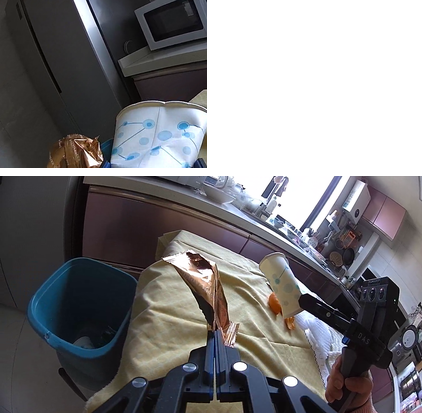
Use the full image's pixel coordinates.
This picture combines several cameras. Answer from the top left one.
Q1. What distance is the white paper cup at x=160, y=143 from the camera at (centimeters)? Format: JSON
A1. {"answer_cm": 10.8}

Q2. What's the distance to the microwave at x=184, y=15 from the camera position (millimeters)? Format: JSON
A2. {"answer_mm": 669}

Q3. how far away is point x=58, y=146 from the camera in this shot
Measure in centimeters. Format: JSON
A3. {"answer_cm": 22.1}

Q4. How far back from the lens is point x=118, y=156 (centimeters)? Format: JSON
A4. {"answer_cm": 11.4}

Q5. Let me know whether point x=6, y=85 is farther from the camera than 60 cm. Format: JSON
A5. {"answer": true}

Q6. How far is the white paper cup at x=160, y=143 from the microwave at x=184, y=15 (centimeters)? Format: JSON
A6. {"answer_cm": 73.1}

